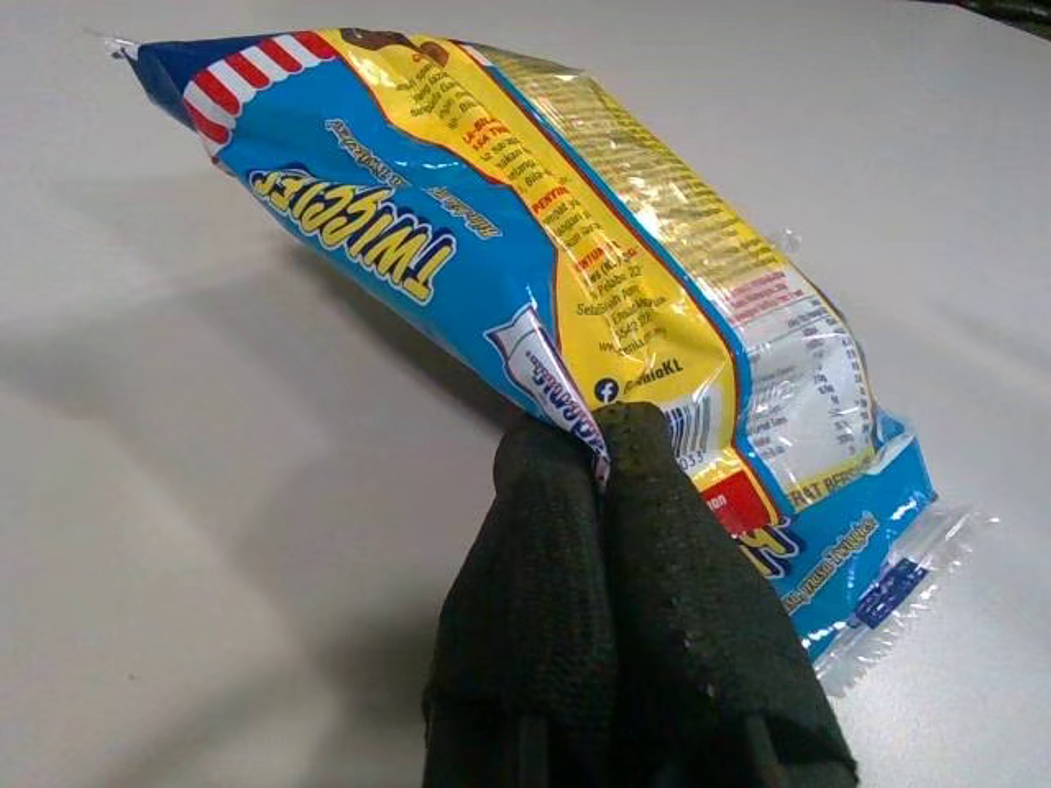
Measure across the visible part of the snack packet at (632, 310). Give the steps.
Real size ≈ 14.3 cm
Opposite edges: (287, 31), (905, 531)
Size in pixels = √((905 - 287)² + (531 - 31)²) = 795 px
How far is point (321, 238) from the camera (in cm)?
10.6
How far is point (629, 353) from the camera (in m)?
0.106
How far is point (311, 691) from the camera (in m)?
0.099
